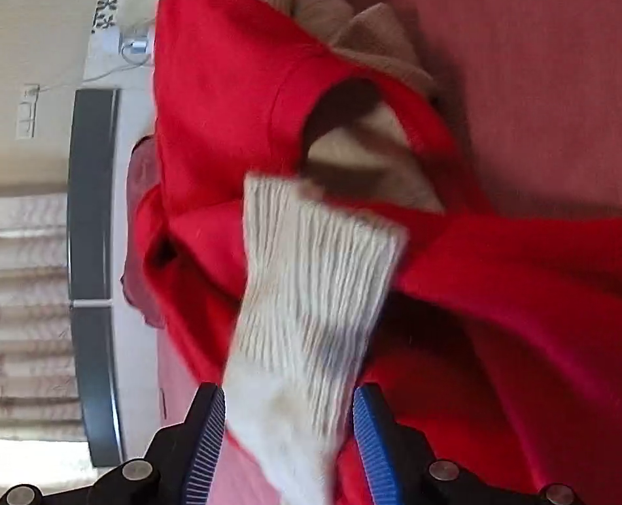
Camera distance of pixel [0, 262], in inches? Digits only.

52.6

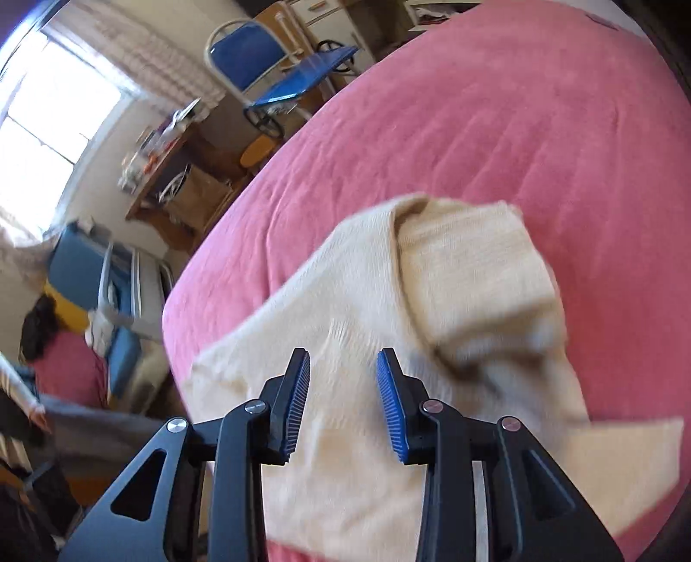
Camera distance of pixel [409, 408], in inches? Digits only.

3.1

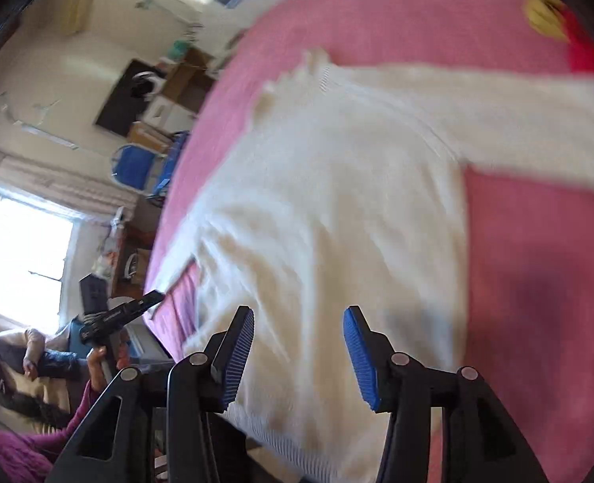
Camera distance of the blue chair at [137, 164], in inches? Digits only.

51.0

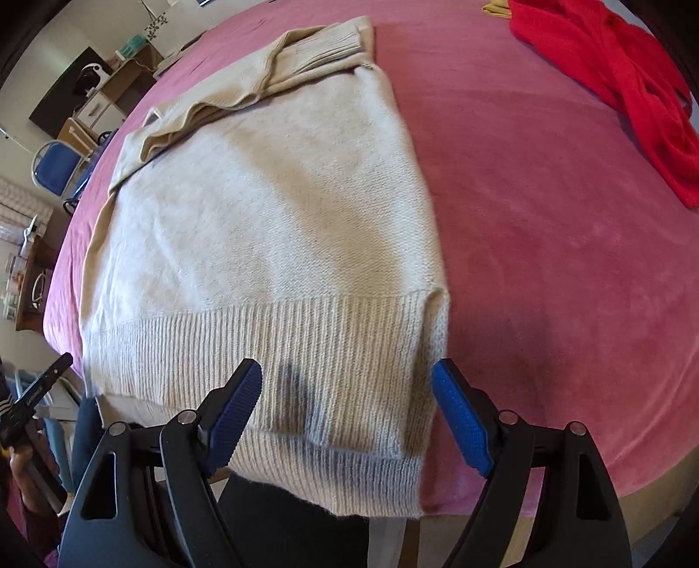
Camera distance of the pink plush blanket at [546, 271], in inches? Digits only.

4.0

